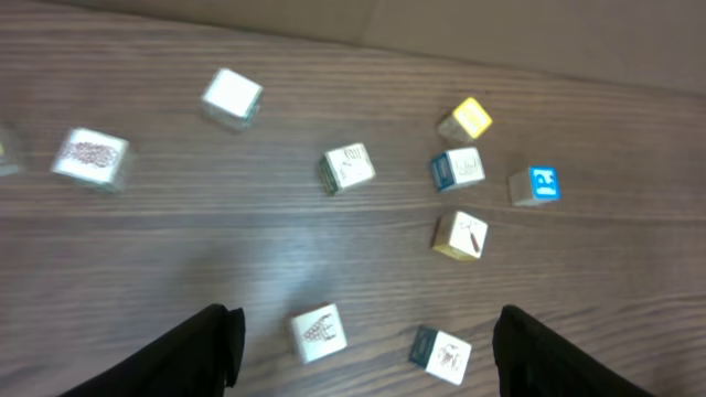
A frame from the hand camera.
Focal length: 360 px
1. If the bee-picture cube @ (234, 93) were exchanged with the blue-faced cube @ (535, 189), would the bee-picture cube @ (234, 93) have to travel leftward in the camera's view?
no
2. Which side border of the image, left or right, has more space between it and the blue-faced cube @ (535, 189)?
left
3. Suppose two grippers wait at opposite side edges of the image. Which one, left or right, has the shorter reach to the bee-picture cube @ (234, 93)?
left
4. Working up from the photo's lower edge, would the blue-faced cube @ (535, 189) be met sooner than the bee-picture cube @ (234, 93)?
yes
